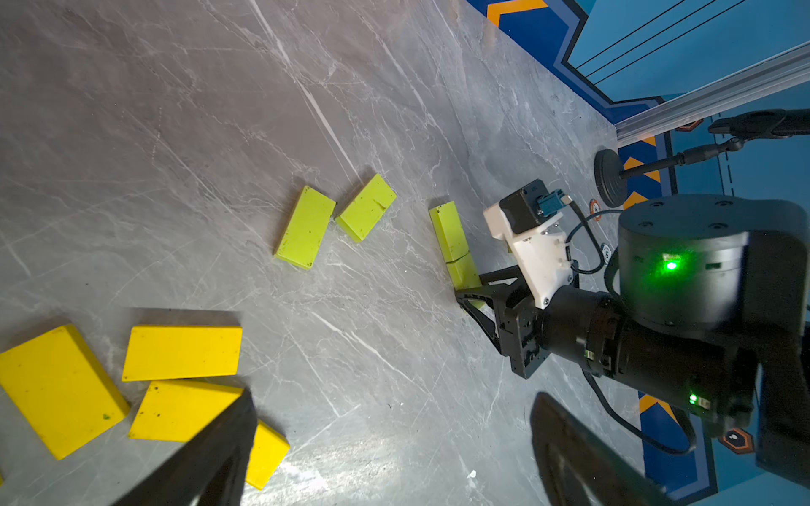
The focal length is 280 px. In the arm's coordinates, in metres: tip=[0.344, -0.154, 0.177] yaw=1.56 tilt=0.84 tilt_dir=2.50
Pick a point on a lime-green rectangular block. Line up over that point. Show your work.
Lime-green rectangular block: at (445, 218)
Where the gripper would land: (286, 347)
Offset right in the picture ≈ 0.158 m
Offset up in the picture ≈ 0.119 m
Picture right, in the arm's axes = (cos(yaw), sin(yaw)) = (cos(1.56), sin(1.56)) = (0.011, 1.000)
Picture up, in the arm's axes = (-sin(yaw), cos(yaw)) = (-1.000, 0.011)
Move = offset right · picture right + offset up · picture up = 0.158 · (0.011, 1.000) + 0.119 · (-1.000, 0.011) = (-0.117, 0.159) m
New position = tip + move = (0.344, -0.154) + (-0.117, 0.159) = (0.227, 0.005) m
Length of the move = √((-0.117)² + 0.159²) = 0.197 m
Lined up before the move (within 0.02 m)? 0.197 ≥ 0.02, so no
